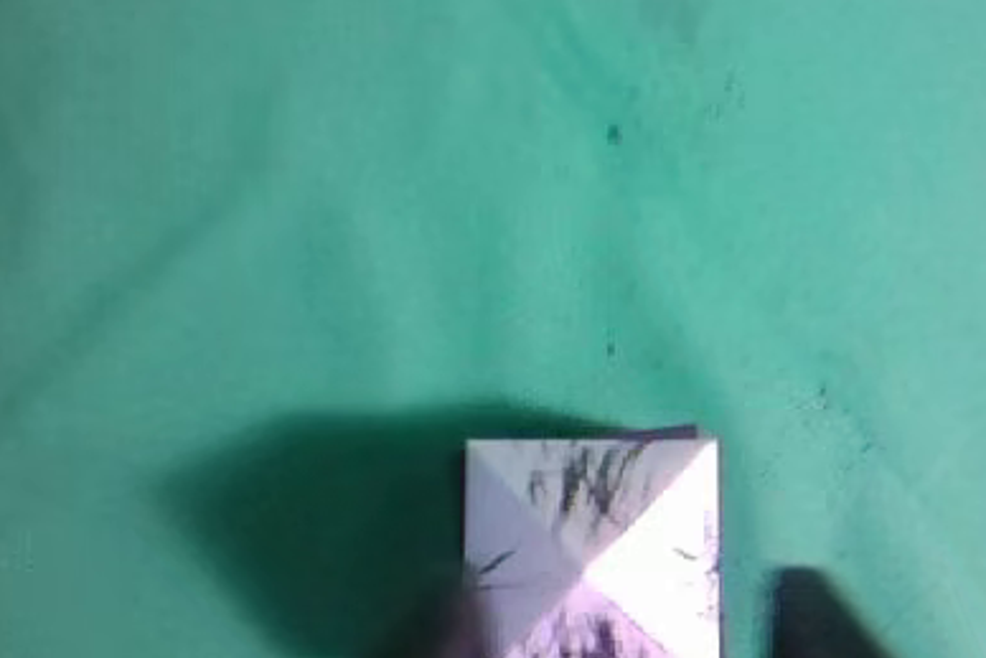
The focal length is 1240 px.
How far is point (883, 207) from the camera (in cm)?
39.6
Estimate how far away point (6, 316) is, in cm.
38.9
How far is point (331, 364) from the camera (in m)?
0.39
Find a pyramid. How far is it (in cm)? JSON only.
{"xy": [593, 570], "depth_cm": 29.2}
